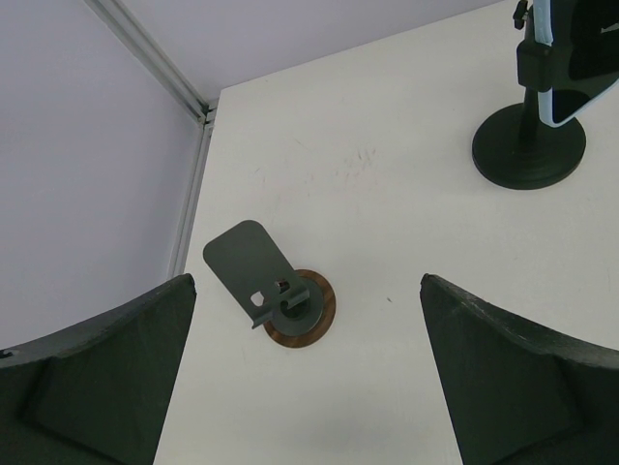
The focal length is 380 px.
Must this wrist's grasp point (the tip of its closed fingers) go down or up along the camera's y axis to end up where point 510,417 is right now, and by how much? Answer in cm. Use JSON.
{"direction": "down", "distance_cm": 2.3}

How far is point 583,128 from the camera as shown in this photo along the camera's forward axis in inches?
16.23

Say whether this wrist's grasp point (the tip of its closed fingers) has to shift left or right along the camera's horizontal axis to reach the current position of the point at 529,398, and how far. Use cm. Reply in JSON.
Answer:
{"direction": "right", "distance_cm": 4.6}

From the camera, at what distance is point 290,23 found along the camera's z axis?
0.584 metres

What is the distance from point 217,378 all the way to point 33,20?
487 mm

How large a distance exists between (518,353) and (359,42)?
62.9 centimetres

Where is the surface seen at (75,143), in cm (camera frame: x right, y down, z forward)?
(-30.7, -12.3, 49.0)

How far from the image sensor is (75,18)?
513 mm

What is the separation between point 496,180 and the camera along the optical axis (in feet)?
1.374

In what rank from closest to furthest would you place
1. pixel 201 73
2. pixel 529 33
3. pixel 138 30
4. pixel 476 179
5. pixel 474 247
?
1. pixel 529 33
2. pixel 474 247
3. pixel 476 179
4. pixel 138 30
5. pixel 201 73

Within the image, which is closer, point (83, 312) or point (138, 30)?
point (83, 312)

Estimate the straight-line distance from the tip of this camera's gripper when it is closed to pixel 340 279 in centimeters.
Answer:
30.2

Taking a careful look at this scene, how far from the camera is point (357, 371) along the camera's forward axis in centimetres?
39.6

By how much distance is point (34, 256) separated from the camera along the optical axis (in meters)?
0.423

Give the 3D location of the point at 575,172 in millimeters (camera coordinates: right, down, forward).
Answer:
(279, -69, 396)

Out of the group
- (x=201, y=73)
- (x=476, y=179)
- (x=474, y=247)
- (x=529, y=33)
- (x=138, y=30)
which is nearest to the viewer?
(x=529, y=33)

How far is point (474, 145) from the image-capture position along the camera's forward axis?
1.450 ft

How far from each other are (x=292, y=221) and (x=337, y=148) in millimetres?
123

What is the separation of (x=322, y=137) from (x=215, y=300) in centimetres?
27.7

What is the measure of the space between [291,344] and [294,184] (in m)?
0.224

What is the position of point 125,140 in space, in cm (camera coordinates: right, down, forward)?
(-28.2, -14.7, 56.9)

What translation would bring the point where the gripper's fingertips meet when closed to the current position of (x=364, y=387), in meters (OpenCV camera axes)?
(0.055, 0.135, 0.237)

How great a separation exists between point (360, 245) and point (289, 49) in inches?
14.72

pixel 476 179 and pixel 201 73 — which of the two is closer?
pixel 476 179

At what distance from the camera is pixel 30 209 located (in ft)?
1.396

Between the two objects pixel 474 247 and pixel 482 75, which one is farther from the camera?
pixel 482 75

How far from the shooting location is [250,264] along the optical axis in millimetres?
373
